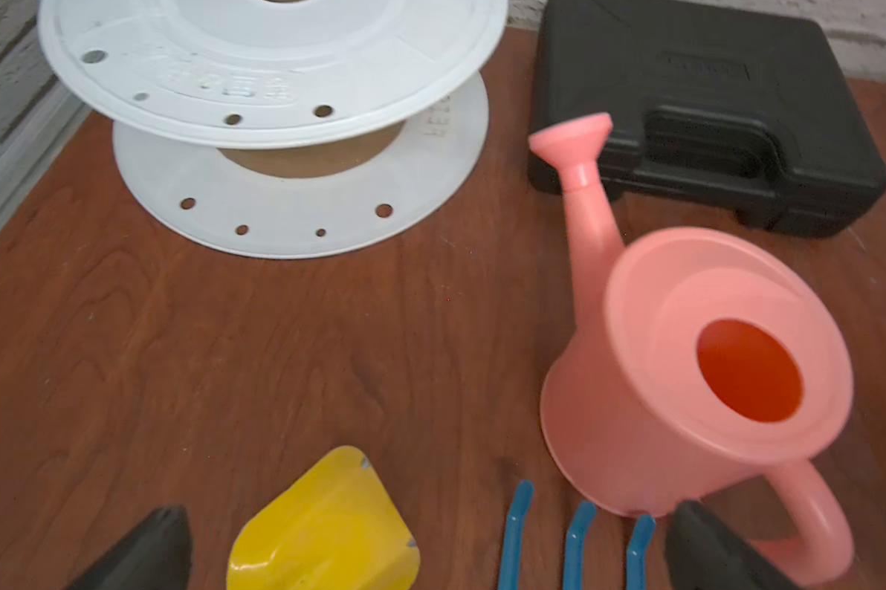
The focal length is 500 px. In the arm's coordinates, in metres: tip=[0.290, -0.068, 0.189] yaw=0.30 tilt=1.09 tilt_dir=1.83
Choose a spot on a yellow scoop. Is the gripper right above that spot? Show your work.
Yellow scoop: at (325, 559)
Spot straight below the gripper: (400, 573)
Gap right in the image: about -0.035 m
Gap up in the image: about 0.006 m
Image right, in the arm's axes = (cos(yaw), sin(yaw)) = (cos(0.30), sin(0.30)) = (0.955, 0.296)
Image up, in the arm's axes = (-sin(yaw), cos(yaw)) = (-0.296, 0.955)
Move = gap right * image right + gap up * image up = -0.035 * (0.955, 0.296) + 0.006 * (-0.296, 0.955) = (-0.035, -0.005) m
Goal = tip + move = (0.290, -0.068) + (-0.035, -0.005) = (0.255, -0.073) m
Length of the move = sqrt((-0.035)^2 + (-0.005)^2) = 0.035 m
Lined up (within 0.02 m)? 0.035 >= 0.02, so no
